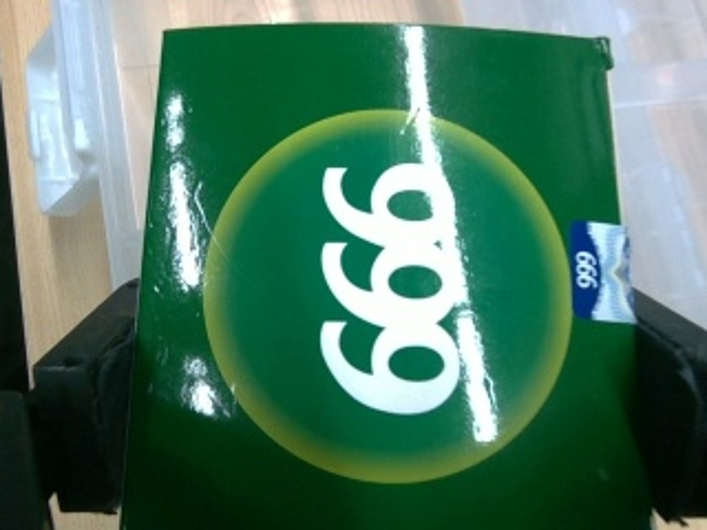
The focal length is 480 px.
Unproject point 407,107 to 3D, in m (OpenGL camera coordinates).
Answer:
(0.008, 0.024, -0.073)

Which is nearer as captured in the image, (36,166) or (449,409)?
(449,409)

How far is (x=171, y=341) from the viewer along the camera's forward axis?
69 mm

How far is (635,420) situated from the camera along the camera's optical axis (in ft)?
0.246

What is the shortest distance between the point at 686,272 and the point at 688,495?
15.0 centimetres

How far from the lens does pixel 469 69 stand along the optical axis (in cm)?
7.5

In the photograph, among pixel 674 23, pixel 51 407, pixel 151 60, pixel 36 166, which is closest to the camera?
pixel 51 407

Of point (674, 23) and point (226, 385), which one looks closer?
point (226, 385)

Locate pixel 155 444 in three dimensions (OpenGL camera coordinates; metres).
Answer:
(-0.028, -0.026, -0.067)

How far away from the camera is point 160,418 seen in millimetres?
68

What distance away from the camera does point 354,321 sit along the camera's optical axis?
70 mm

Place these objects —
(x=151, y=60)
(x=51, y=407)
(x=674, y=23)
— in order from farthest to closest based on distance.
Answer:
(x=674, y=23), (x=151, y=60), (x=51, y=407)

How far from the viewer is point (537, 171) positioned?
75 mm

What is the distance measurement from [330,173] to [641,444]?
0.205 ft

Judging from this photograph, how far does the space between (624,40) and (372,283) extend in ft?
1.141

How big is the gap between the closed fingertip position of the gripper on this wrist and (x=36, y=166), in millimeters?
150

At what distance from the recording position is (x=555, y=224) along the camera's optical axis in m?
0.075

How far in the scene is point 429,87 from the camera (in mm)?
74

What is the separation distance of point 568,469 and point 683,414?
0.017m

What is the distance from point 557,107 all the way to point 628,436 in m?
0.051

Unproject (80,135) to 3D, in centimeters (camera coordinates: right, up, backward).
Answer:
(-8.3, 3.9, -14.1)

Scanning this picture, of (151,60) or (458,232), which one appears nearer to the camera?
(458,232)

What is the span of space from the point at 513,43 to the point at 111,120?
12.6 cm

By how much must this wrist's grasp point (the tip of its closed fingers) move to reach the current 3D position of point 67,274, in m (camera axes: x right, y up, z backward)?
(-0.141, 0.002, -0.112)

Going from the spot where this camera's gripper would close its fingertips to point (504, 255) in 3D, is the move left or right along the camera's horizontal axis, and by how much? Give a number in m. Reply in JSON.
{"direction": "right", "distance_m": 0.020}

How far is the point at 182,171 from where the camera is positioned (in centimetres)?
7.2

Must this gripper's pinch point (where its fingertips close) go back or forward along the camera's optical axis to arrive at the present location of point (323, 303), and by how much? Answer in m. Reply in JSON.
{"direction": "back", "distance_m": 0.042}
